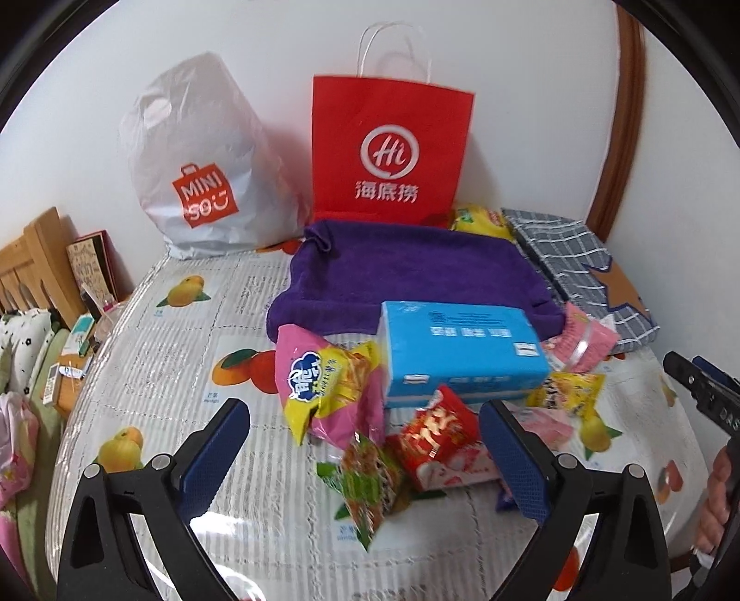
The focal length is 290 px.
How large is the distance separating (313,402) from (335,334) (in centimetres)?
11.9

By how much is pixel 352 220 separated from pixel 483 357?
0.307 m

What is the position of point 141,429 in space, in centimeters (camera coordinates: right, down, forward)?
(-21.5, 10.5, 19.8)

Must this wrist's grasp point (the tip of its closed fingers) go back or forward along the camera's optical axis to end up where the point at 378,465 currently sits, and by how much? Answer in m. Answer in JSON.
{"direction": "forward", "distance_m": 0.027}

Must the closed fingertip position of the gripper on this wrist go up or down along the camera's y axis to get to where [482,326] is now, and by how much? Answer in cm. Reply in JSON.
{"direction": "up", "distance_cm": 3.0}

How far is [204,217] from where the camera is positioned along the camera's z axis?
0.351m

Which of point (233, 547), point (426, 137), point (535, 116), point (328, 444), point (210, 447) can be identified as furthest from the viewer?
point (535, 116)

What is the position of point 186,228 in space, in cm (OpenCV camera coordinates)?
(-27.3, -14.2, 35.8)

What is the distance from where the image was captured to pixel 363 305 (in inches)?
11.26

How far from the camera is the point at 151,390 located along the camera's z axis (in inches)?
9.03

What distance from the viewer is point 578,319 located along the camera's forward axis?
0.834ft

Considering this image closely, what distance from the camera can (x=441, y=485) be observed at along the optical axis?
18.7 centimetres

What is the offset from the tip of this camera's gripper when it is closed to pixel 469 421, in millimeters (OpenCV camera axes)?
(77, 38, 58)

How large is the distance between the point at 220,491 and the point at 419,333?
0.210 metres

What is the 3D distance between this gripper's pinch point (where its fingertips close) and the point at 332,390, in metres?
0.072

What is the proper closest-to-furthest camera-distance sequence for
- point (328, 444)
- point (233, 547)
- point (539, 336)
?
point (233, 547) < point (328, 444) < point (539, 336)

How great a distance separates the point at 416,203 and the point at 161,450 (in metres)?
0.461

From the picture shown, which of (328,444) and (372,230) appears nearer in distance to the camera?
(328,444)

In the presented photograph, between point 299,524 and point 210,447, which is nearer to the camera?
point 210,447

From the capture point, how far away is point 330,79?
27.5 centimetres

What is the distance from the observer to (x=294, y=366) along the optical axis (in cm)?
21.5

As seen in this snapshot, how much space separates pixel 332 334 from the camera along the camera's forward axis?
0.997 feet

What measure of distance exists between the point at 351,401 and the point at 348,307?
0.110 metres

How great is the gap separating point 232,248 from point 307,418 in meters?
0.330

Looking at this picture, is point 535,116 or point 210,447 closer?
point 210,447

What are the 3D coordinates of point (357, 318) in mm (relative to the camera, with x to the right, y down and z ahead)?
(-7, -2, 294)

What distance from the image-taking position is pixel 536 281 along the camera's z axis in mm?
358
